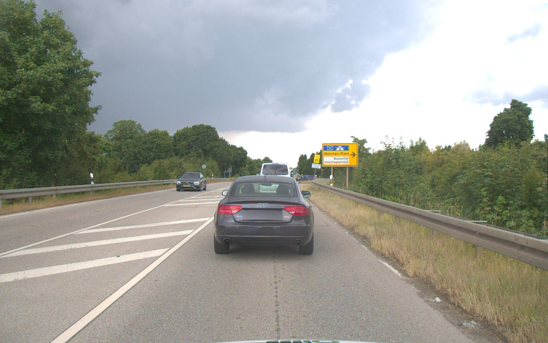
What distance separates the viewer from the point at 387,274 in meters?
6.76

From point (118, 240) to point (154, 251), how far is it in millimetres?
1773

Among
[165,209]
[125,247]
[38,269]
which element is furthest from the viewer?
[165,209]

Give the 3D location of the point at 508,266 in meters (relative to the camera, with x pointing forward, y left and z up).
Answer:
(5.94, -2.96, -1.20)

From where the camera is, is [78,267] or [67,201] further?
[67,201]

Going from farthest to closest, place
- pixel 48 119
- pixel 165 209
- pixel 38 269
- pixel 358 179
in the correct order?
pixel 358 179
pixel 48 119
pixel 165 209
pixel 38 269

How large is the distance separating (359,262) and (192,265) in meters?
2.77

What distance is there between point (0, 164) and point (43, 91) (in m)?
3.66

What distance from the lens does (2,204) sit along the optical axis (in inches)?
632

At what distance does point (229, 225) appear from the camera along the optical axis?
7538 mm

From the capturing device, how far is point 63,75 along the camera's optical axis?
22181 millimetres

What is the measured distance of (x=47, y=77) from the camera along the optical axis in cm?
2031

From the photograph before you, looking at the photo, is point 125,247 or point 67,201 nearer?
point 125,247

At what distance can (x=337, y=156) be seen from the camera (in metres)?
31.1

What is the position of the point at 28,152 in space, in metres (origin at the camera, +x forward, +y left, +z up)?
(21.36, 11.59, 0.71)

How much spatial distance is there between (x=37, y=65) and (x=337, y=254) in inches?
756

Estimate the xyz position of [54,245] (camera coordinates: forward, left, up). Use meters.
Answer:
(9.18, 4.46, -1.46)

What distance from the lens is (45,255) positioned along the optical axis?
8.15m

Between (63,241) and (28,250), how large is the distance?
1110 millimetres

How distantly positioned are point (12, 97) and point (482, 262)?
19888 millimetres

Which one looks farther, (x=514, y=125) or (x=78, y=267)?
(x=514, y=125)

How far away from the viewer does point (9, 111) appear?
20.7m

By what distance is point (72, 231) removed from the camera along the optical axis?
36.9 feet
